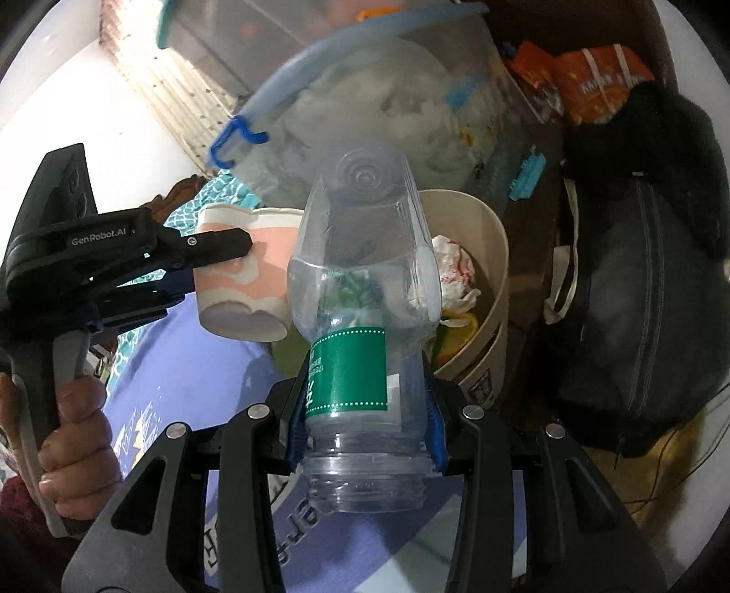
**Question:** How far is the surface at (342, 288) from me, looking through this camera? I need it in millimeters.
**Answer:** ~101 mm.

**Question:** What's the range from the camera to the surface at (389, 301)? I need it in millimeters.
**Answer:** ~99 mm.

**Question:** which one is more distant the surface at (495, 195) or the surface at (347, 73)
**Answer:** The surface at (495, 195).

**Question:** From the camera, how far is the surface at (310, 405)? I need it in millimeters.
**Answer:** ~82 mm.

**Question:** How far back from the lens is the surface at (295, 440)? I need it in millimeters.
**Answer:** ~73 mm.

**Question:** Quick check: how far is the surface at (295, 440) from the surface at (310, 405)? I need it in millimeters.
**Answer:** ~13 mm.

